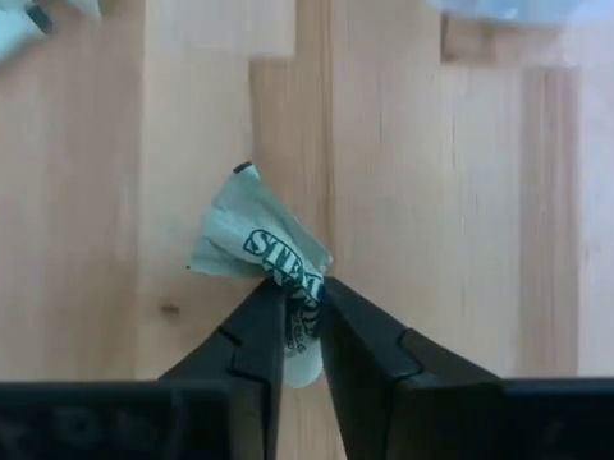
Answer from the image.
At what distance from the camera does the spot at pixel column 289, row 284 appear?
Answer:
Its depth is about 0.101 metres.
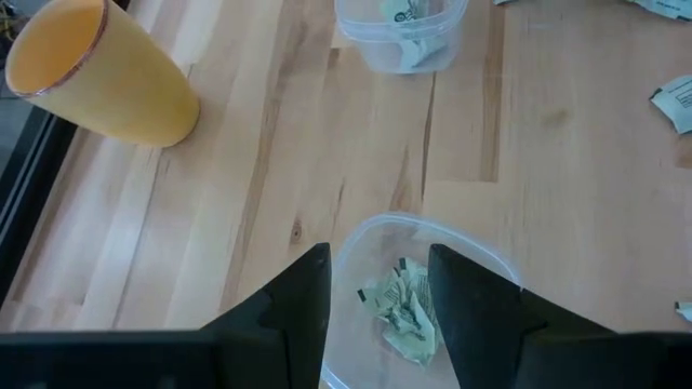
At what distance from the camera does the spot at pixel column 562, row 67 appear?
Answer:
Its depth is about 0.220 metres.
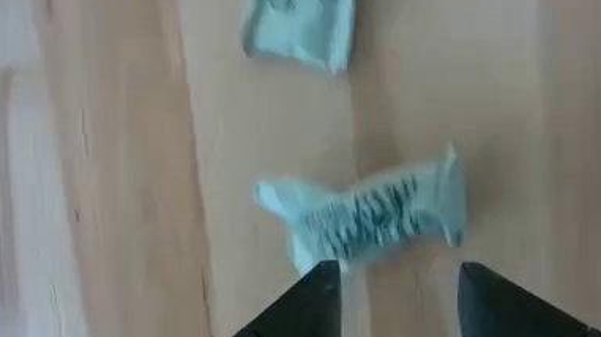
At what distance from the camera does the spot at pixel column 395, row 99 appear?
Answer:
Its depth is about 0.127 metres.
